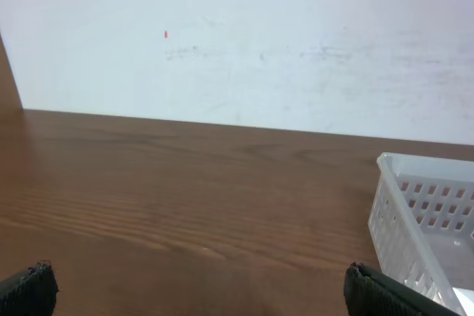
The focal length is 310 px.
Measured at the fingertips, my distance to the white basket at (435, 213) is 37 centimetres.
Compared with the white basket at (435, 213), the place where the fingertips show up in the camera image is lower.
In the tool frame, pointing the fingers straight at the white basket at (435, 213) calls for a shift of 27 centimetres to the right and 12 centimetres down.
